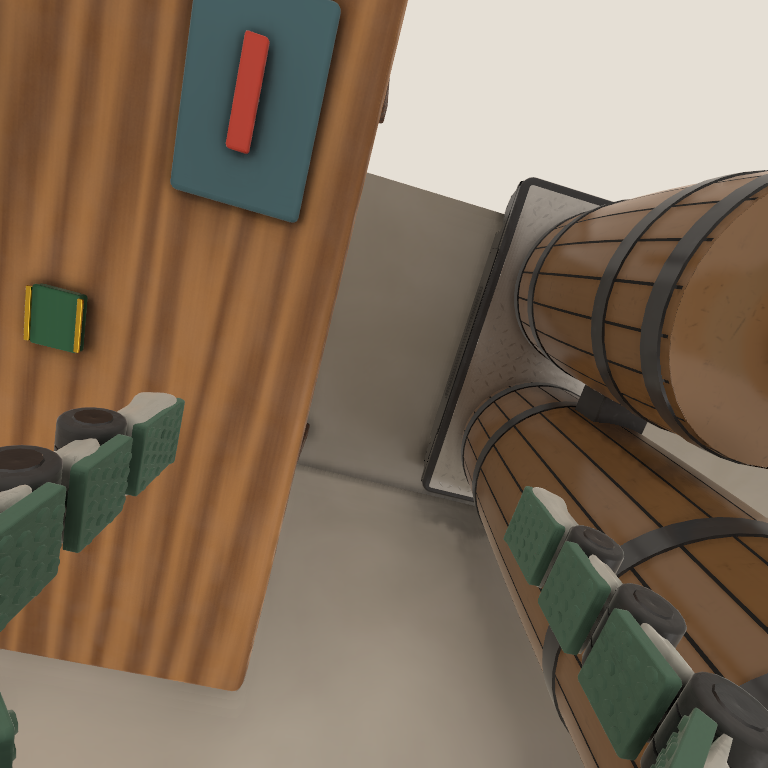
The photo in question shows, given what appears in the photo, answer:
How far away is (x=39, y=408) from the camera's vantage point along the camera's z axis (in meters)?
0.463

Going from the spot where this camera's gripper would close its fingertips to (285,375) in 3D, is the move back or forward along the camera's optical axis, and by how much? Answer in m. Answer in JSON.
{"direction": "forward", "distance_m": 0.312}

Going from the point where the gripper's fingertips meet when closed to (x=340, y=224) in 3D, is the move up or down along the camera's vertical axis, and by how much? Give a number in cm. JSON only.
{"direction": "up", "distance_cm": 18.5}

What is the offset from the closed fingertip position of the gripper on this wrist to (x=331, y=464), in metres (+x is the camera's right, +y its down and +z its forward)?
(-0.154, 0.222, 1.199)

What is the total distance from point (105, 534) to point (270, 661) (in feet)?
1.215

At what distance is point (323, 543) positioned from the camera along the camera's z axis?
102.1cm

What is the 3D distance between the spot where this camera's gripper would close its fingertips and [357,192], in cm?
34.3

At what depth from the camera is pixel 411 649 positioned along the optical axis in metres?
0.804

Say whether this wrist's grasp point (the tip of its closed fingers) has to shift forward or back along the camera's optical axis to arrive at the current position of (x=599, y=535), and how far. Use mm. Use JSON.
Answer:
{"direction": "back", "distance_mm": 20}

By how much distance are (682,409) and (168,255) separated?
1.975 feet

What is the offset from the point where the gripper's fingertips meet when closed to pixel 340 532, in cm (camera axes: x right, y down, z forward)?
(-9.9, 34.2, 93.1)

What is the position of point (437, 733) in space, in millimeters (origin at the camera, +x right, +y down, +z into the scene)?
(83, 544, 669)

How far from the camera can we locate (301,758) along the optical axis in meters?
0.587

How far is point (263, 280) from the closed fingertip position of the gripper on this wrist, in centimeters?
33.2

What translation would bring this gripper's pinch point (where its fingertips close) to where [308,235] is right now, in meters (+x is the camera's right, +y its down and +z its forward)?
(-0.064, -0.175, 0.273)

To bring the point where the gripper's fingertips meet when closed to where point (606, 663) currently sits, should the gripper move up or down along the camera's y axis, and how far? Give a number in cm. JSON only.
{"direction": "down", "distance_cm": 3.2}

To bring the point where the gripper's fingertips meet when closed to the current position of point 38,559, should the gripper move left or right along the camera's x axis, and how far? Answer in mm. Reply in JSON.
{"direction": "left", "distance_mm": 55}

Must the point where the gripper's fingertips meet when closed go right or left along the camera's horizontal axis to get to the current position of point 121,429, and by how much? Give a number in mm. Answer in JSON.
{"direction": "left", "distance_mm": 56}

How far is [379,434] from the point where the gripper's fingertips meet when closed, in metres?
1.181

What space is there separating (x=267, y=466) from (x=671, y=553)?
46.1 centimetres
